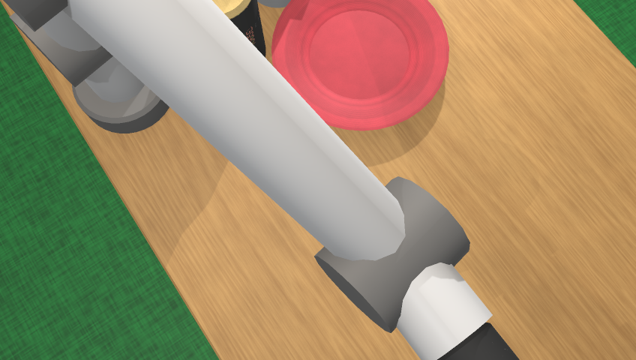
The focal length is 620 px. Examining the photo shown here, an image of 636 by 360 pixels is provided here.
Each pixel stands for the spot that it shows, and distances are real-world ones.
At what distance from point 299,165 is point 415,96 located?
0.993ft

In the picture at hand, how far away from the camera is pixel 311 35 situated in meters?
0.637

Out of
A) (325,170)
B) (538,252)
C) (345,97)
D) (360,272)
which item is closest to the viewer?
(325,170)

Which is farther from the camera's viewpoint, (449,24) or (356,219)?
(449,24)

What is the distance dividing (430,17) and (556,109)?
0.512 feet

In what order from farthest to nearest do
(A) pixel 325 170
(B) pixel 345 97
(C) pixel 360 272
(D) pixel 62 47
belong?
(B) pixel 345 97 → (D) pixel 62 47 → (C) pixel 360 272 → (A) pixel 325 170

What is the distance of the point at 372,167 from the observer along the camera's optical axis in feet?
1.972

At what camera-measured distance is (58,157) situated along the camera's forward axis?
56.23 inches

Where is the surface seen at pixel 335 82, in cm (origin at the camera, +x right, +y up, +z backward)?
(1.8, 9.8, -62.3)

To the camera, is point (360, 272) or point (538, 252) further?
point (538, 252)

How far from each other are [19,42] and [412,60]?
1230 millimetres

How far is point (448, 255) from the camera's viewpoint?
1.291 ft

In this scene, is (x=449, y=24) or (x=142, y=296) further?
(x=142, y=296)

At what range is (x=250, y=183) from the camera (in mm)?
598

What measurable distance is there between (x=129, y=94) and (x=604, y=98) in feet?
1.524

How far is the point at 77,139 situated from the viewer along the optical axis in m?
1.440

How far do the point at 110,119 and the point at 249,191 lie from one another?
14.6 centimetres

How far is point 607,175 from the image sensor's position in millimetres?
597

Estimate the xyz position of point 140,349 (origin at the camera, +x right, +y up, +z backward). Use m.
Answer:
(-0.374, -0.356, -1.304)

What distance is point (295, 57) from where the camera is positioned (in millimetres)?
624

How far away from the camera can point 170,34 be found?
28.3 centimetres

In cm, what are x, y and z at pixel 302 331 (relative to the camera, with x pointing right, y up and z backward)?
(-1.4, -13.6, -55.7)

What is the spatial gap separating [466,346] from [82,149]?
1.246 metres
